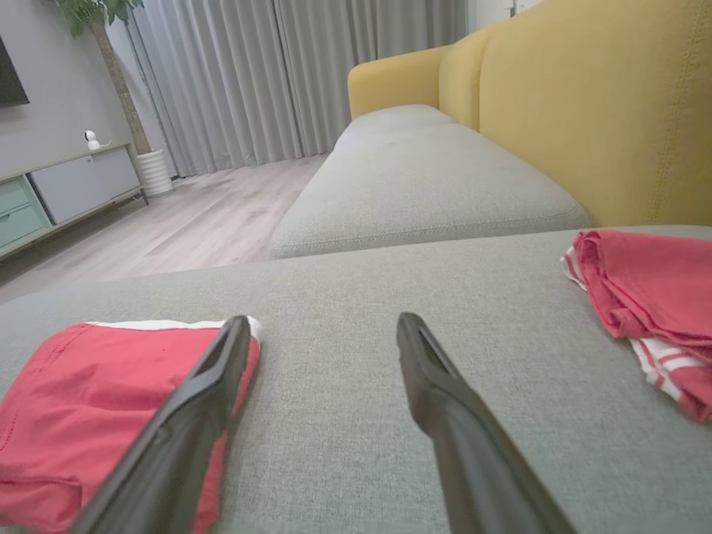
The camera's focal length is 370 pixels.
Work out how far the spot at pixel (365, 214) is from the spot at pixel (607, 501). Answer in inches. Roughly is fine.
From the spot at pixel (365, 214) to the spot at pixel (607, 501) it is 22 in.
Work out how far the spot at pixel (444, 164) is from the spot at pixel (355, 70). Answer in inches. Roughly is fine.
From the spot at pixel (444, 164) to the spot at pixel (355, 70) it is 88 in.
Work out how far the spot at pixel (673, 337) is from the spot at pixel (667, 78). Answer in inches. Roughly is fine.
From the spot at pixel (673, 337) to the spot at pixel (667, 78) it is 17 in.
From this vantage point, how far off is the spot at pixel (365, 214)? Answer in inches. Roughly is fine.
The z-distance from the camera to the spot at pixel (365, 214) is 27 in.
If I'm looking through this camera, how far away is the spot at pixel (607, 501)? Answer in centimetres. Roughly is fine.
Measured from the camera, the spot at pixel (607, 501) is 17 cm away.
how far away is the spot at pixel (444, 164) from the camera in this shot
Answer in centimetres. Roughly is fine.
The spot at pixel (444, 164) appears at a camera distance of 85 cm.
